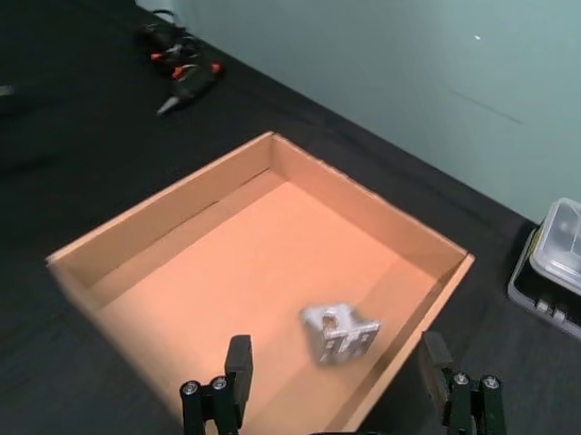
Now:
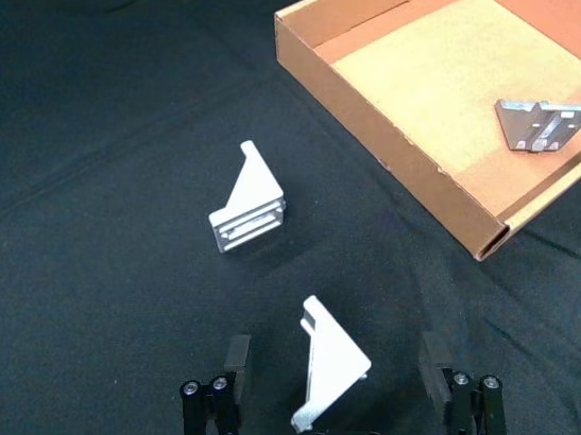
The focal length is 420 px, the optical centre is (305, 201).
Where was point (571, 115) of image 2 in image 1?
[358, 336]
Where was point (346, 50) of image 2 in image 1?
[144, 271]
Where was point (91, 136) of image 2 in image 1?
out of view
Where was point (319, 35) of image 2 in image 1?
[112, 260]
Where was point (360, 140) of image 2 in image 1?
[152, 388]
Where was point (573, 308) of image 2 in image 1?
out of view
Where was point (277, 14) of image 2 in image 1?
[50, 259]
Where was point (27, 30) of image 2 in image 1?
out of view
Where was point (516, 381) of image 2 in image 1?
out of view
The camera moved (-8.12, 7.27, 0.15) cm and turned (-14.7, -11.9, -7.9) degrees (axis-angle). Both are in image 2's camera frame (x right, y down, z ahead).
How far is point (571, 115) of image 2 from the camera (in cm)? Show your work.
Same point in image 1: (358, 336)
Lens distortion: small
Corrected for the turn = (358, 336) rotated by (14.7, 11.9, 7.9) degrees = (433, 239)
Disparity in x = 433 - 571 = -138 px
Pixels from centre = 433 - 305 = 128 px
Depth = (focal length * move right - pixels from centre * move ahead) / disparity = (420 * (-8.12) - 128 * 0.15) / (-138) = (-3410.4 - 19.2) / (-138) = -3429.6 / (-138) = 24.9 cm
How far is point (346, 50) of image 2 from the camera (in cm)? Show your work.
Same point in image 1: (144, 271)
Lens distortion: small
Corrected for the turn = (144, 271) rotated by (14.7, 11.9, 7.9) degrees = (238, 146)
Disparity in x = 238 - 346 = -108 px
Pixels from centre = 238 - 305 = -67 px
Depth = (focal length * move right - pixels from centre * move ahead) / disparity = (420 * (-8.12) - (-67) * 0.15) / (-108) = (-3410.4 - (-10.05)) / (-108) = -3400.35 / (-108) = 31.5 cm
